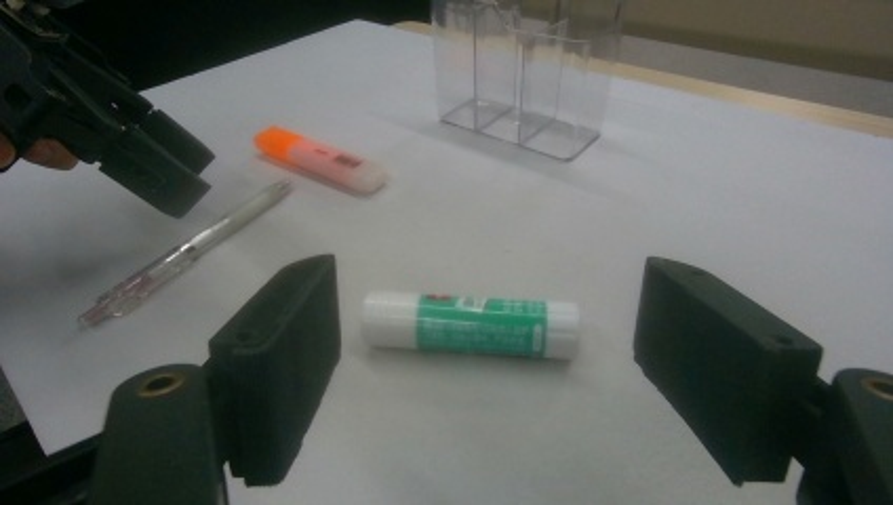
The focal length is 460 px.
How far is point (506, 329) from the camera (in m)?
0.198
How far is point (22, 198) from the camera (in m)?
0.330
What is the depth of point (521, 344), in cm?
19.8
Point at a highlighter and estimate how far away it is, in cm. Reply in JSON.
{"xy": [352, 173], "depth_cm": 31.6}
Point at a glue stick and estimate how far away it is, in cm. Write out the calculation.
Position in the image: (474, 325)
Opposite edges: (362, 319), (577, 331)
Size in pixels = sqrt((577 - 362)**2 + (331 - 319)**2) = 215 px
Real size ~ 9.4 cm
Depth = focal length * real size / size in pixels = 460 * 9.4 / 215 = 20.1 cm
